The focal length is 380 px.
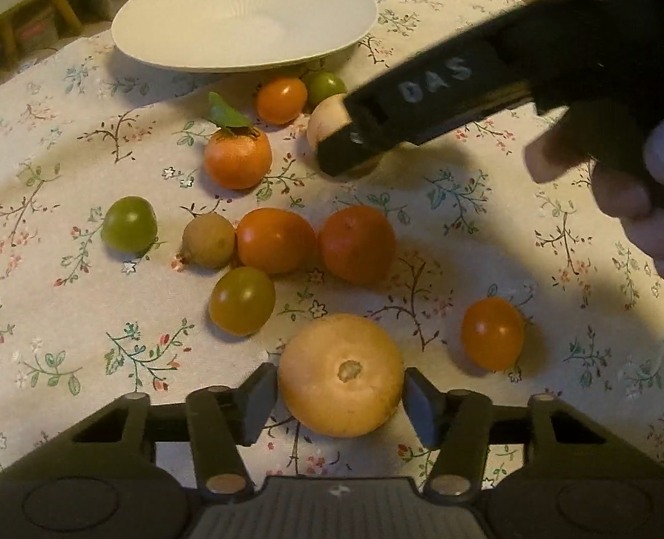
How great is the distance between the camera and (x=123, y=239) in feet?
0.56

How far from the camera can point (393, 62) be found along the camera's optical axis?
0.897 feet

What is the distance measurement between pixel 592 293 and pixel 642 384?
72 millimetres

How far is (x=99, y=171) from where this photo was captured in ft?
0.67

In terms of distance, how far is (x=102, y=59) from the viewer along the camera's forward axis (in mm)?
238

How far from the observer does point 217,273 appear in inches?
7.37

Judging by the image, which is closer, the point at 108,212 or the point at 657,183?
the point at 657,183

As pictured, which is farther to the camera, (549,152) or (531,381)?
(531,381)

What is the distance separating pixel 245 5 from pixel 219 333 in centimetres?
29.7

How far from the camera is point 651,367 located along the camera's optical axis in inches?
7.16

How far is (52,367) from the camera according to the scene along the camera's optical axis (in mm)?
152

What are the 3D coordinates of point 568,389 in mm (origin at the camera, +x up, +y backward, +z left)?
(-65, -174, -131)

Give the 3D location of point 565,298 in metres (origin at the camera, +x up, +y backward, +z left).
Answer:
(-0.016, -0.199, -0.141)

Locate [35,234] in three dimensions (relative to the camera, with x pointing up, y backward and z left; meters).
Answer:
(0.024, -0.180, 0.182)

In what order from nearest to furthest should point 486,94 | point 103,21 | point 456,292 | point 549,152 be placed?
1. point 486,94
2. point 549,152
3. point 456,292
4. point 103,21

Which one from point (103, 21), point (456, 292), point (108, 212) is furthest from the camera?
point (103, 21)

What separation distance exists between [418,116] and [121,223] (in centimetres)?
14.8

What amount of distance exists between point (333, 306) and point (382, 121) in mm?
102

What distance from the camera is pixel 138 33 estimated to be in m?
0.22

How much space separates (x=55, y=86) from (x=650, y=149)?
0.39 meters

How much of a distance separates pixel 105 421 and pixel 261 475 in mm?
92

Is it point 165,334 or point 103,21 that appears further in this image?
point 103,21

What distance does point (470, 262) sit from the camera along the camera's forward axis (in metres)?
0.21
